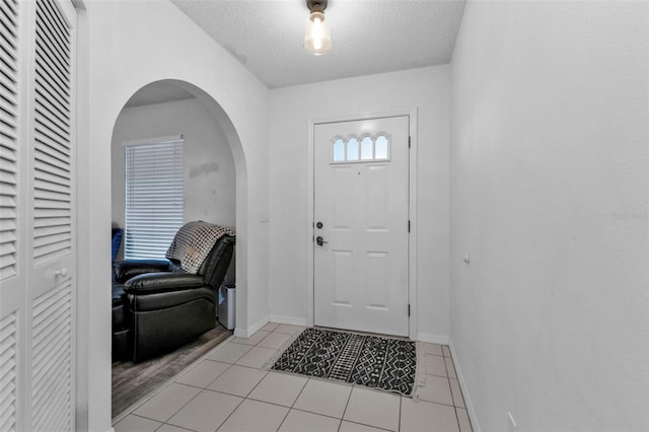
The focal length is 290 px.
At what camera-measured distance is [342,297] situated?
2.98m

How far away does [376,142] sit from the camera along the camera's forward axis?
288 centimetres

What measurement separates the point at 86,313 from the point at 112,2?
5.18 ft

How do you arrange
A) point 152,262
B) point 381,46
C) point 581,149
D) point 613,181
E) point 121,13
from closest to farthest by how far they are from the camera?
point 613,181
point 581,149
point 121,13
point 381,46
point 152,262

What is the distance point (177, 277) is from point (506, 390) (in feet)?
7.42

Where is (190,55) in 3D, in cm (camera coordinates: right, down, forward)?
(-96, -115, 208)

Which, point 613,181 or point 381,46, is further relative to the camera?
point 381,46

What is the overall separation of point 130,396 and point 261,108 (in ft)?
8.61

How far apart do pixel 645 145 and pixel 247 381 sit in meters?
2.30

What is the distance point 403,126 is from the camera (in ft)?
9.19

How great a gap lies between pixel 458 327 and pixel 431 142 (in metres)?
1.61

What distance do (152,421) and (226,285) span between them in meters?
1.51

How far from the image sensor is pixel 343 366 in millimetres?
2244

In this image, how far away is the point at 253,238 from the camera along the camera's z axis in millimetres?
2855

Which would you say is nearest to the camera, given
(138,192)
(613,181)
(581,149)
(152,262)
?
(613,181)

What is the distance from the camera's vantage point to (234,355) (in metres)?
2.43

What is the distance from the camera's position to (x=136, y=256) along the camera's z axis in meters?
3.70

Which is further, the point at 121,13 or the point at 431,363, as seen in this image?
the point at 431,363

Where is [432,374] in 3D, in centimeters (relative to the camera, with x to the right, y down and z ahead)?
(80, 117, 215)

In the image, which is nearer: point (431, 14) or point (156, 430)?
point (156, 430)

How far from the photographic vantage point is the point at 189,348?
2.56 metres

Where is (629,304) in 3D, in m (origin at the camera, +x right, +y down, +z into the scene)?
(0.53, 0.15, 0.50)

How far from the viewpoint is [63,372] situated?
125 cm
